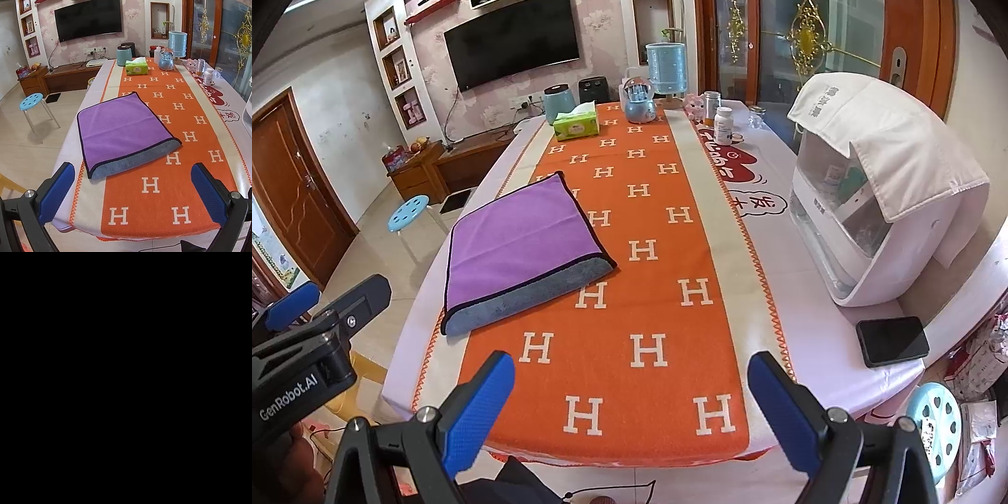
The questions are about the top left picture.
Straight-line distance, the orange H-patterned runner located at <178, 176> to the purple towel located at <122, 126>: 0.26m.
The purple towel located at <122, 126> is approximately 0.30m in width.
